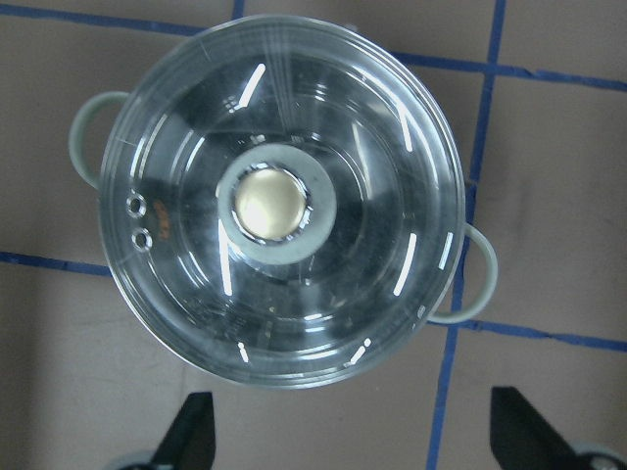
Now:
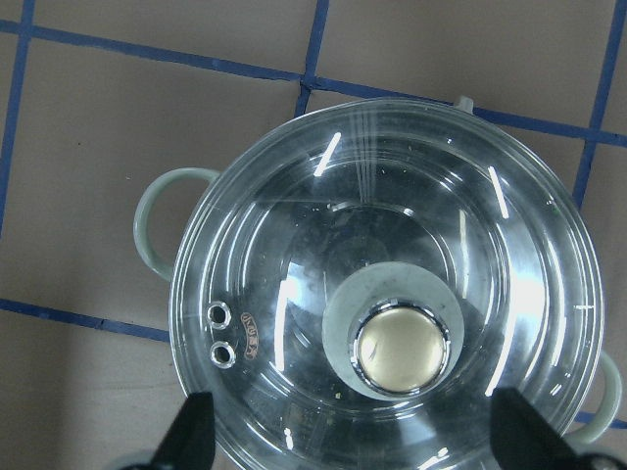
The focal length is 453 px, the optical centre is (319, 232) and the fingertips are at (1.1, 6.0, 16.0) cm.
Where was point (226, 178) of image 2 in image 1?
[138, 96]
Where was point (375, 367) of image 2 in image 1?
[249, 217]
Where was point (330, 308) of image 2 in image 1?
[224, 184]
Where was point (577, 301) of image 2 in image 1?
[438, 176]
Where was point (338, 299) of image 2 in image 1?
[227, 172]
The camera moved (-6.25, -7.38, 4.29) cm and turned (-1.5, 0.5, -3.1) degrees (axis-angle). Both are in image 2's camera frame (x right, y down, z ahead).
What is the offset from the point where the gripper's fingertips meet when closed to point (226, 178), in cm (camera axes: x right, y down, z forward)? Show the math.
Same point in image 1: (138, 96)
Lens distortion: small
Corrected for the turn = (138, 96) rotated by (1.5, -0.5, 3.1) degrees = (140, 73)
Shift in y = 73 - 178 = -105 px
Pixels from centre = 73 - 232 = -159 px
Depth = (focal length · move down - pixels from centre · move ahead) / shift = (453 · (-7.38) - (-159) · 4.29) / (-105) = (-3343.14 - (-682.11)) / (-105) = -2661.03 / (-105) = 25.3 cm
Right of the camera = (x - centre x) · depth / focal length = (226 - 319) · 25.3 / 453 = -5.2 cm
Down from the camera = (y - centre y) · depth / focal length = (178 - 232) · 25.3 / 453 = -3.0 cm
From the fingertips = (right, down, depth) - fingertips = (-5.2, -3.0, 25.3) - (1.1, 6.0, 16.0) = (-6.3, -9.0, 9.3) cm
Between the fingers? no
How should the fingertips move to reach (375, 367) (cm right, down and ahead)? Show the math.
Same point in image 1: (249, 217)
Lens distortion: small
Corrected for the turn = (249, 217) rotated by (1.5, -0.5, 3.1) degrees = (246, 201)
Shift in y = 201 - 367 = -166 px
Pixels from centre = 201 - 232 = -31 px
Depth = (focal length · move down - pixels from centre · move ahead) / shift = (453 · (-7.38) - (-31) · 4.29) / (-166) = (-3343.14 - (-132.99)) / (-166) = -3210.15 / (-166) = 19.3 cm
Right of the camera = (x - centre x) · depth / focal length = (375 - 319) · 19.3 / 453 = 2.4 cm
Down from the camera = (y - centre y) · depth / focal length = (367 - 232) · 19.3 / 453 = 5.8 cm
From the fingertips = (right, down, depth) - fingertips = (2.4, 5.8, 19.3) - (1.1, 6.0, 16.0) = (1.3, -0.2, 3.3) cm
Between the fingers? no
